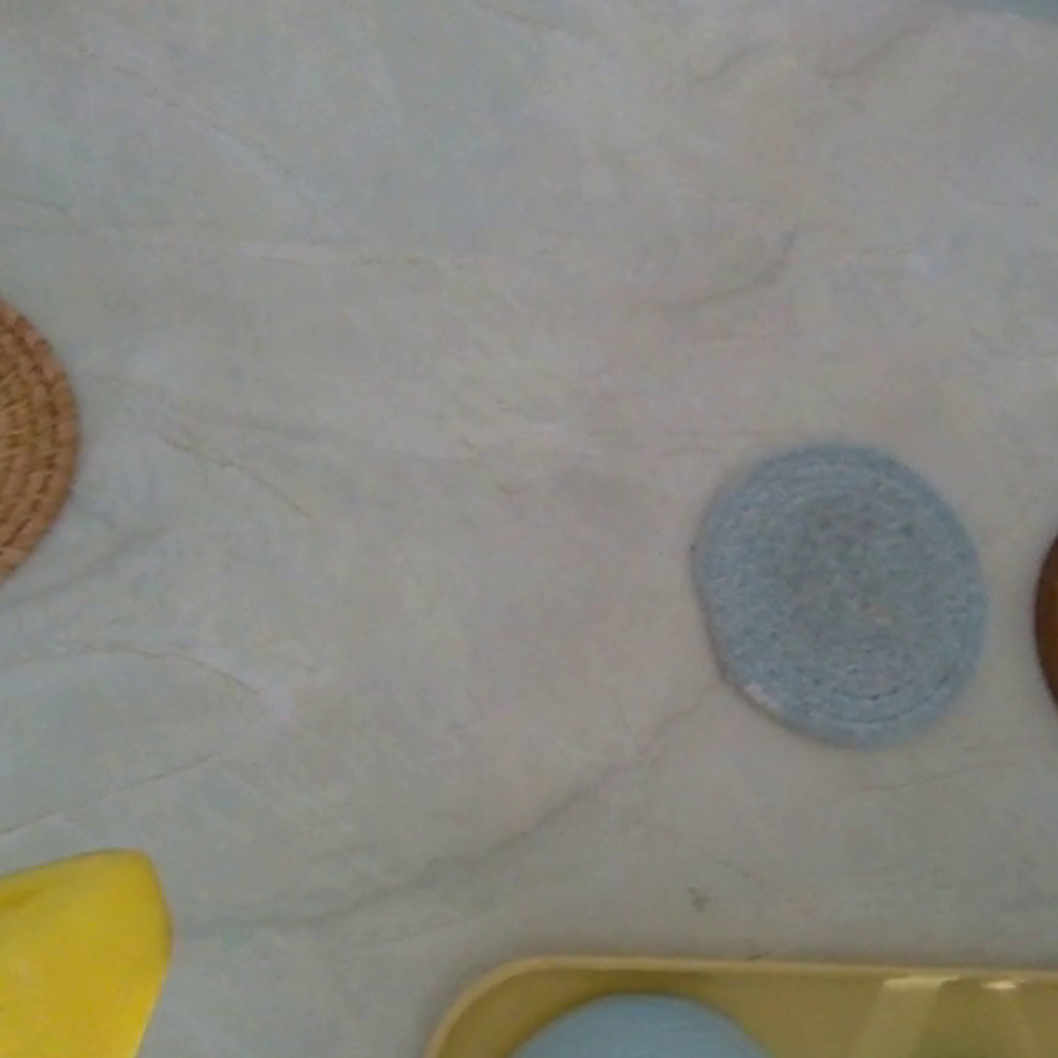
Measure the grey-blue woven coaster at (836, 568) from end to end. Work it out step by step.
Actual size ≈ 10.4 cm
Endpoints: (801, 450), (887, 742)
Size in the image = √((887 − 801)² + (742 − 450)²) = 304 px
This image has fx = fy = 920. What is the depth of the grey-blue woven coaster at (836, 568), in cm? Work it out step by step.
Depth = focal length × actual size ÷ size in the image = 920 × 10.4 ÷ 304 = 31.5 cm
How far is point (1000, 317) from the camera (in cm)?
36.2
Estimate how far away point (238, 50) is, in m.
0.303
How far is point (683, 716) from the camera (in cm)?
30.1
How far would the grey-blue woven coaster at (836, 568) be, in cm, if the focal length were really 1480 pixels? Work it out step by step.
Depth = focal length × actual size ÷ size in the image = 1480 × 10.4 ÷ 304 = 50.6 cm
